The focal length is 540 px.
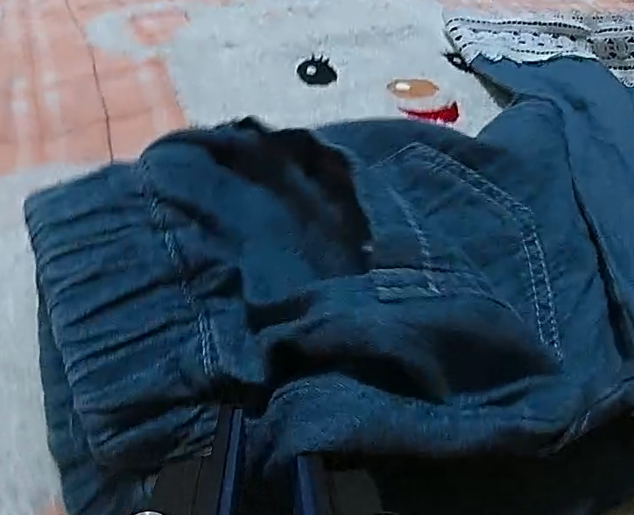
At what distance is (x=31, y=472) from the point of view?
0.458 ft

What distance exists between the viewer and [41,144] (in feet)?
0.803

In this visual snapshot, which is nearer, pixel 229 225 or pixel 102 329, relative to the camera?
pixel 102 329

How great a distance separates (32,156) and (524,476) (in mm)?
255

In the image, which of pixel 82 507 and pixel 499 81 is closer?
pixel 82 507

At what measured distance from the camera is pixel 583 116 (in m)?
0.289

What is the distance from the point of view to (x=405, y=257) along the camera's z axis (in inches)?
5.31

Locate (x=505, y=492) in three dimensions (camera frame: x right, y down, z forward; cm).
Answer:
(6.1, 7.2, 15.0)

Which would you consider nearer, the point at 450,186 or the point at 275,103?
the point at 450,186

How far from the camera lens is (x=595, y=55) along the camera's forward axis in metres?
0.380

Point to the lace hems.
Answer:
(562, 39)

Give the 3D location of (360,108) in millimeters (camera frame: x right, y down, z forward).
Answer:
(26, -85, 299)

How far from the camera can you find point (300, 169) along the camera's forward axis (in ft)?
0.514

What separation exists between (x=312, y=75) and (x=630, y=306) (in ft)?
0.728

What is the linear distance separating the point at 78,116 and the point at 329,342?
0.219 meters

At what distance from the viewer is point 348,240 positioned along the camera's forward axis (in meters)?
0.142

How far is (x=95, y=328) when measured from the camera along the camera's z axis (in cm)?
11.9

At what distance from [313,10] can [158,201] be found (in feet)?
0.992
